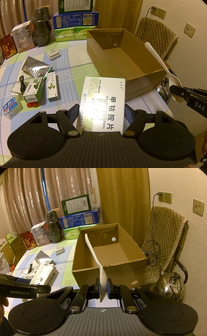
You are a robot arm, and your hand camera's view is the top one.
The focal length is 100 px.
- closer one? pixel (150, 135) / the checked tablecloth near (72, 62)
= pixel (150, 135)
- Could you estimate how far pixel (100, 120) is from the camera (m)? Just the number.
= 0.130
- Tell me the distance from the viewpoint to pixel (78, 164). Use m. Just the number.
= 0.034
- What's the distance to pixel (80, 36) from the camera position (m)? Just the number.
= 0.552
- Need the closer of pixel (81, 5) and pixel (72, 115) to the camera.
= pixel (72, 115)
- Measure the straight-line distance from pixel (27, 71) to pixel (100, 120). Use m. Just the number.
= 0.390
